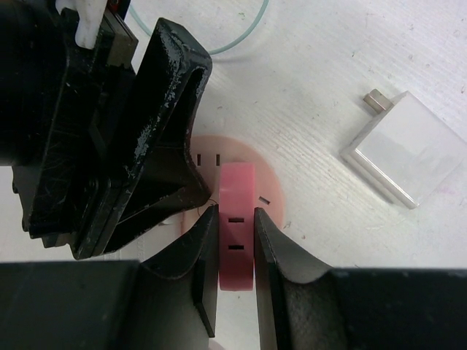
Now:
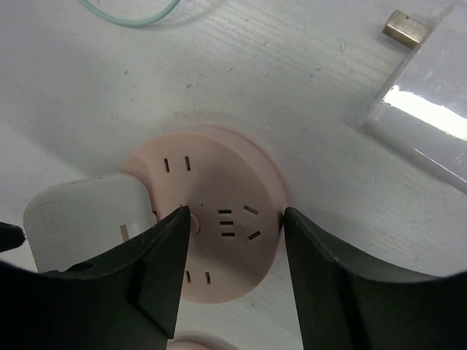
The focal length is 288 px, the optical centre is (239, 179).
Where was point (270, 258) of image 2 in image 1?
moved
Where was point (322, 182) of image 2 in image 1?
[311, 195]
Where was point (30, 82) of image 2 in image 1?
hidden
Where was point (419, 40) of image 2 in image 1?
[385, 109]
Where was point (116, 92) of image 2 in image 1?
hidden
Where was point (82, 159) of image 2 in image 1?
hidden
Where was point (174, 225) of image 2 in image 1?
on the gripper
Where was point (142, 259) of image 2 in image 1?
on the gripper
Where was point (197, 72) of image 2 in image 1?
[228, 98]
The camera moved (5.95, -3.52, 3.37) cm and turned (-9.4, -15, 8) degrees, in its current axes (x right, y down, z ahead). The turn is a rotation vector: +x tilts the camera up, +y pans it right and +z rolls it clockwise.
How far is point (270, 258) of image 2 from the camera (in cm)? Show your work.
Same point in image 1: it moved, so can't triangulate
Depth ≈ 14.6 cm
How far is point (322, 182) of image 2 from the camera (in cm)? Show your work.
Same point in image 1: (311, 195)
Lens distortion: small
Without the rotation = (311, 195) rotated by (9.4, 15, -8) degrees = (398, 129)
Disparity in x = 398 - 322 = 76 px
Pixels from centre = 398 - 239 = 159 px
Depth = (focal length × move right - pixels from centre × move ahead) / disparity = (288 × 5.95 - 159 × 3.37) / 76 = (1713.6 - 535.83) / 76 = 1177.77 / 76 = 15.5 cm
